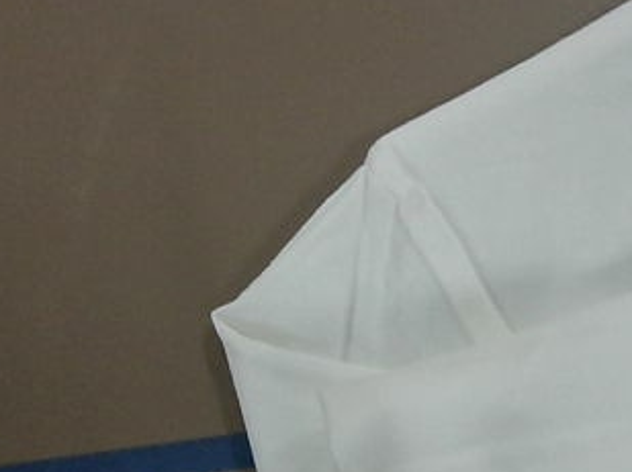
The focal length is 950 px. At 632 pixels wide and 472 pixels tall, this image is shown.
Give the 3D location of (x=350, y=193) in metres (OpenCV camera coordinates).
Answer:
(0.010, -0.013, 0.281)

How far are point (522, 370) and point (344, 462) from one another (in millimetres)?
56

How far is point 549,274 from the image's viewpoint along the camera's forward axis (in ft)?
0.898

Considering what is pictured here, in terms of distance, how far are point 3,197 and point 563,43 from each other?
0.174 m

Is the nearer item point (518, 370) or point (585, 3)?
point (518, 370)

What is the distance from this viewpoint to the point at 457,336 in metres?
0.269

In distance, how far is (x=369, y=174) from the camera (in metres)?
0.281

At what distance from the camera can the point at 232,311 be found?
0.900ft

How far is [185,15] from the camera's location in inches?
11.67

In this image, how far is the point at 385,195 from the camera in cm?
27.9

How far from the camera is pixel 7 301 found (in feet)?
0.909

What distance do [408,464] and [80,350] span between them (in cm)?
9.7

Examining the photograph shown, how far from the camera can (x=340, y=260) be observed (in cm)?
27.6

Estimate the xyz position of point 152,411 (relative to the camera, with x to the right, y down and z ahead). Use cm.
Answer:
(-4.5, 4.9, 26.9)

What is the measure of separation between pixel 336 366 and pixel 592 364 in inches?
2.84

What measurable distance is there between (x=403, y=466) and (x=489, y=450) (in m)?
0.024

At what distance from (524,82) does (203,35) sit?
9.9 cm

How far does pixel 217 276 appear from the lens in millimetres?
278

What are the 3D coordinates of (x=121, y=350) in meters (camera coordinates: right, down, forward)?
(-0.054, 0.032, 0.273)

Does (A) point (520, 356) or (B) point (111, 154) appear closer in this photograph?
(A) point (520, 356)
